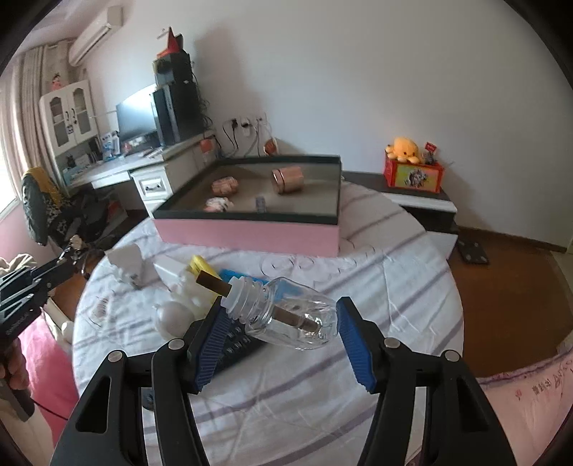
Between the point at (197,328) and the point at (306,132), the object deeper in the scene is the point at (306,132).
